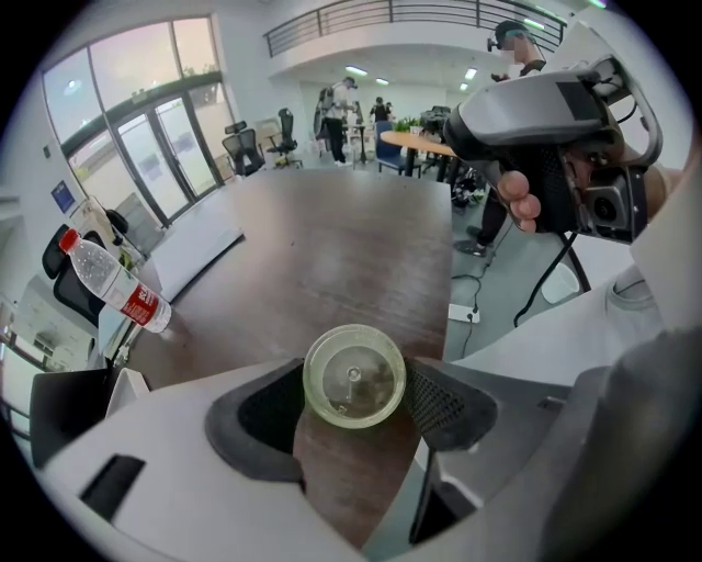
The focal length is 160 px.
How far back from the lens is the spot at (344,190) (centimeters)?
40
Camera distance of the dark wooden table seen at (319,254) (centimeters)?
27
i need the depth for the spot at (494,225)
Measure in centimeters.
105
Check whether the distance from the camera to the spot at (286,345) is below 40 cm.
yes
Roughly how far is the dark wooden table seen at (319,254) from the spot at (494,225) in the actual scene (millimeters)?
1451
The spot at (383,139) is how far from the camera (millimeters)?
1044
